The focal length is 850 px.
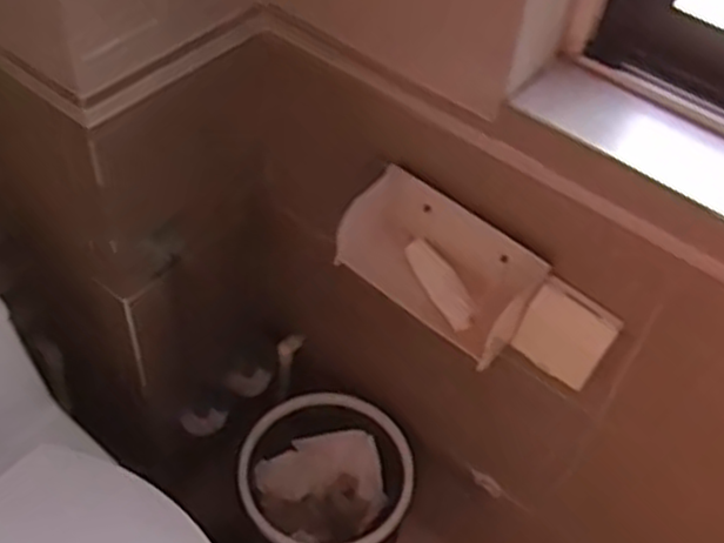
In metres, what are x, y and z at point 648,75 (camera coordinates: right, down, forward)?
(0.291, -0.199, 0.867)

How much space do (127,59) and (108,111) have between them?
0.060m

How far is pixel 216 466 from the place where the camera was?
4.413ft

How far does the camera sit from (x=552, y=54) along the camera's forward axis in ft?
2.898

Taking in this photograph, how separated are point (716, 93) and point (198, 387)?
84.3 cm

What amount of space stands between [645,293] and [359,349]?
1.830ft

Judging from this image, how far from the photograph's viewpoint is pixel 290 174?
1.121m

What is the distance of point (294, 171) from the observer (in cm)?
112.0

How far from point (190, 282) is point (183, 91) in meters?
0.304

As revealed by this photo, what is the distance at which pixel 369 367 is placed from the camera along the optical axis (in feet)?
4.444

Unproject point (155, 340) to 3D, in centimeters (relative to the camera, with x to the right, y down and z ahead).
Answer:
(-29.0, 9.7, 119.2)

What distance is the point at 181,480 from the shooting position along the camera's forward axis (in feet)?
4.418

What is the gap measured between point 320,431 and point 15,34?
31.03 inches

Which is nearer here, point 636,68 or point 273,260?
point 636,68

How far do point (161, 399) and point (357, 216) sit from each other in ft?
1.577

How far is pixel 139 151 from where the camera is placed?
3.136 ft

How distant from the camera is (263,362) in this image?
135.7 cm

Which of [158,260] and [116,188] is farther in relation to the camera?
[158,260]

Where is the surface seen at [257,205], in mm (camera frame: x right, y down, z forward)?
(-138, -88, 1125)

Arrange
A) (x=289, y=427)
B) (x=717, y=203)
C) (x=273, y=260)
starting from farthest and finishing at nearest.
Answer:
1. (x=289, y=427)
2. (x=273, y=260)
3. (x=717, y=203)

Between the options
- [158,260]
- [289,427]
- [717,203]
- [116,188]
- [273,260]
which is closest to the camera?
[717,203]

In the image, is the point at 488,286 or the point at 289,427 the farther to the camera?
the point at 289,427

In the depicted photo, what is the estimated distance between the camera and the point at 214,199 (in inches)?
42.32
